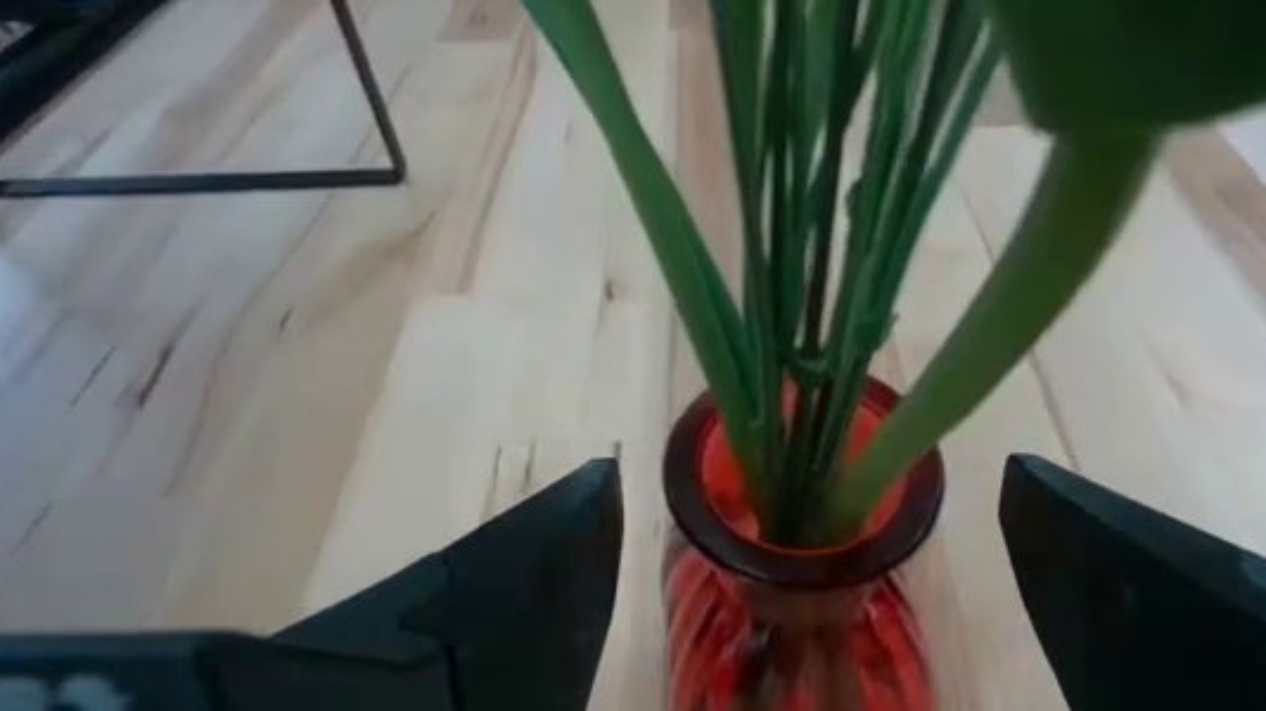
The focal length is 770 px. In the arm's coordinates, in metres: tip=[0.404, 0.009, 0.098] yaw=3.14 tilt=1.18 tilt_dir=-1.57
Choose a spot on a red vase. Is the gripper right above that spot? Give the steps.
Red vase: at (800, 681)
Going straight down, the gripper lands at: (820, 491)
Gap right in the picture ~ -0.003 m
Gap up in the picture ~ -0.014 m
Picture right, in the arm's axes = (cos(yaw), sin(yaw)) = (cos(3.14), sin(3.14)) = (-1.000, 0.002)
Picture up, in the arm's axes = (-sin(yaw), cos(yaw)) = (-0.002, -1.000)
Move = gap right * picture right + gap up * picture up = -0.003 * (-1.000, 0.002) + (-0.014) * (-0.002, -1.000) = (0.003, 0.014) m
Target = tip + move = (0.404, 0.009) + (0.003, 0.014) = (0.407, 0.023) m
Distance to move = sqrt(0.003**2 + 0.014**2) = 0.014 m
Lined up (within 0.02 m)? 0.014 < 0.02, so yes
